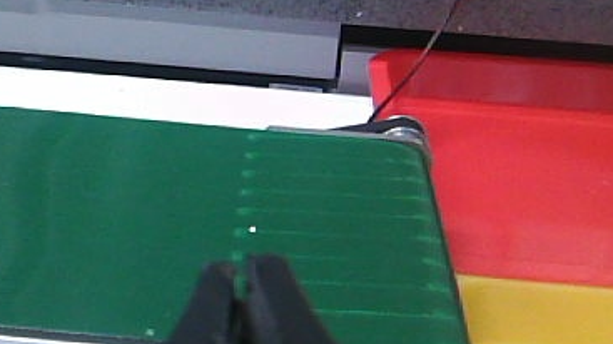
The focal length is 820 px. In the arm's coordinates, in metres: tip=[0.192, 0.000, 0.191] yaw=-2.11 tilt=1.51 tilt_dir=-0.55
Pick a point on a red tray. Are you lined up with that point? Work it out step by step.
Red tray: pixel (582, 172)
Spot straight below the gripper: below the image
Offset right in the image ≈ 0.213 m
Offset up in the image ≈ 0.357 m
Image right, in the arm's axes = (cos(yaw), sin(yaw)) = (cos(-2.11), sin(-2.11)) = (-0.513, -0.858)
Image up, in the arm's axes = (-sin(yaw), cos(yaw)) = (0.858, -0.513)
Move = offset right × image right + offset up × image up = 0.213 × (-0.513, -0.858) + 0.357 × (0.858, -0.513) = (0.197, -0.366) m
Target = tip + move = (0.192, 0.000) + (0.197, -0.366) = (0.389, -0.366) m
Distance to move = √(0.197² + (-0.366)²) = 0.416 m
Lined up (within 0.02 m)? 0.416 ≥ 0.02, so no
